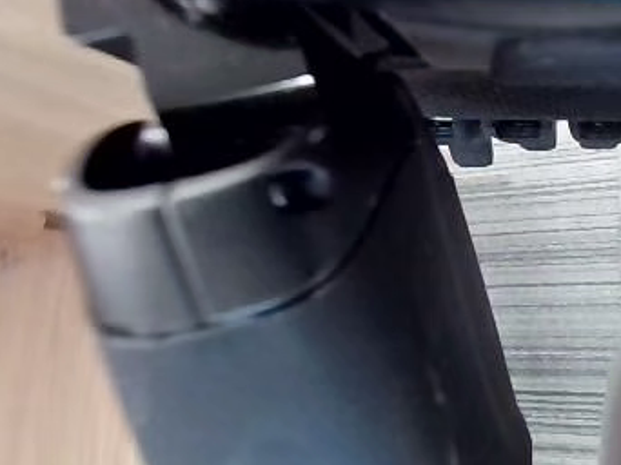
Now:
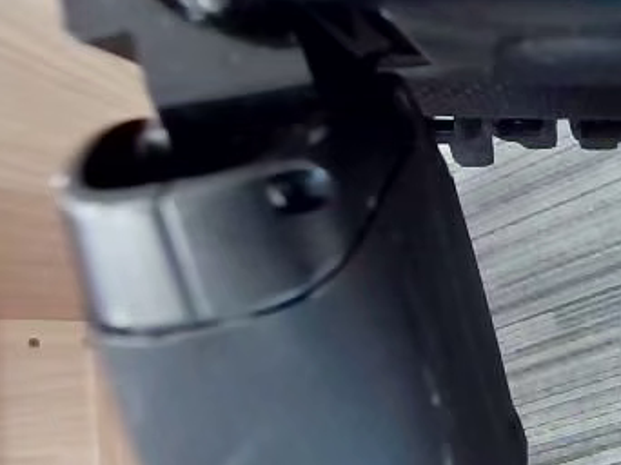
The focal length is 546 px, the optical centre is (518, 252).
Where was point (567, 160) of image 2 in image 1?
hidden
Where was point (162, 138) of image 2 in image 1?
on the gripper
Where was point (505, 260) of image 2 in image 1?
hidden
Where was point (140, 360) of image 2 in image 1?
on the gripper
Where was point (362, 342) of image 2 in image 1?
on the gripper
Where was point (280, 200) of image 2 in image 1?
on the gripper
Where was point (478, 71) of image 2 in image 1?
on the gripper
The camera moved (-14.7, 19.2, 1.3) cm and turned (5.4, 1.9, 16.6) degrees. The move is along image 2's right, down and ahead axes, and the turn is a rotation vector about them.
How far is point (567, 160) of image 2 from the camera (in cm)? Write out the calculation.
Same point in image 1: hidden, so can't triangulate
Depth ≈ 66.3 cm
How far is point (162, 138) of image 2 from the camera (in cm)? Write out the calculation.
Same point in image 1: it moves with the camera, so can't triangulate
Depth ≈ 4.1 cm
